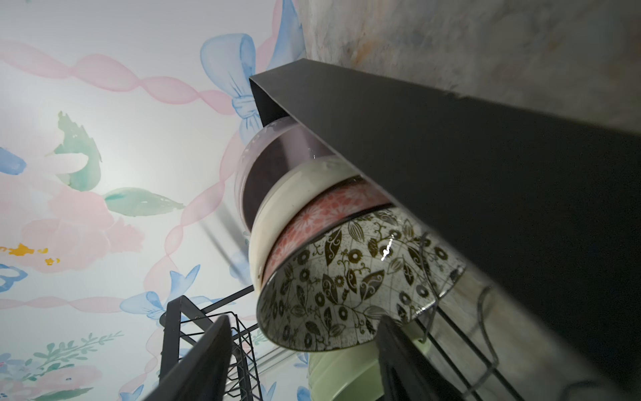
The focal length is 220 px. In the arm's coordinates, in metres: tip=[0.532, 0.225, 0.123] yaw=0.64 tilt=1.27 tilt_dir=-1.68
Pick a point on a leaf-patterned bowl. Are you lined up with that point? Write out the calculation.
Leaf-patterned bowl: at (348, 280)
Going straight down, the gripper lands at: (506, 224)
Gap right in the picture ≈ -0.006 m
Gap up in the picture ≈ -0.063 m
Picture right, in the arm's axes = (cos(yaw), sin(yaw)) = (cos(0.64), sin(0.64)) = (0.802, 0.597)
Picture up, in the arm's axes = (-sin(yaw), cos(yaw)) = (-0.597, 0.802)
Move = gap right × picture right + gap up × picture up = -0.006 × (0.802, 0.597) + (-0.063) × (-0.597, 0.802) = (0.033, -0.054) m
New position = tip + move = (0.532, 0.225) + (0.033, -0.054) = (0.565, 0.171) m
Distance to move = √(0.033² + (-0.054)²) = 0.063 m
Lined up (within 0.02 m)? 0.063 ≥ 0.02, so no
